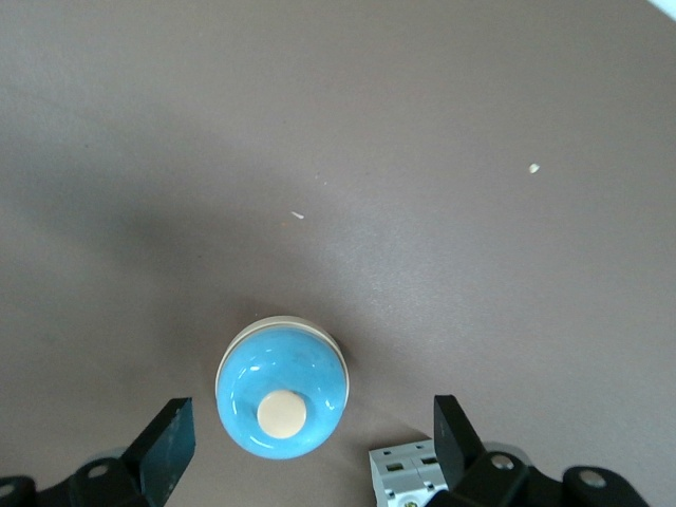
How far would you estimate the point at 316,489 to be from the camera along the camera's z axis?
0.682 ft

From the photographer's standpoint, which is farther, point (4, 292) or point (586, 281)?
point (586, 281)

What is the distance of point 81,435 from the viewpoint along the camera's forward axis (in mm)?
193

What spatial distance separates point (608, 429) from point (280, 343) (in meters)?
0.192

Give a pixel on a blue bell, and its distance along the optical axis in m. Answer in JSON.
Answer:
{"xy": [282, 386], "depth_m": 0.168}

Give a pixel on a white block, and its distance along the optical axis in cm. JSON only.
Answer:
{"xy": [407, 470], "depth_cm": 18.7}

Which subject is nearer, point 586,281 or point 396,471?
point 396,471

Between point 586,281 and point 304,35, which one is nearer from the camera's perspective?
point 304,35

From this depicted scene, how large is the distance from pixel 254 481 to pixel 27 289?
142 mm

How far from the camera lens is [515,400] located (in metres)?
0.219

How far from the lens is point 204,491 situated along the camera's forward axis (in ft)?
0.660

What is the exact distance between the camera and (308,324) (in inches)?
7.84

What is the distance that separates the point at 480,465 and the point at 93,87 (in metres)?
0.218

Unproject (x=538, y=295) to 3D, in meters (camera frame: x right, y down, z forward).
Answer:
(0.106, 0.022, 0.218)

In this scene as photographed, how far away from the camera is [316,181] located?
0.202 metres

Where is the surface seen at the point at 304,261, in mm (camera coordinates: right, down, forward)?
(-18, 3, 203)

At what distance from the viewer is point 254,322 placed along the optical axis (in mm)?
200

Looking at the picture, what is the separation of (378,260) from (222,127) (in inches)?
3.95

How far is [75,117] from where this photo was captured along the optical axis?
188 mm
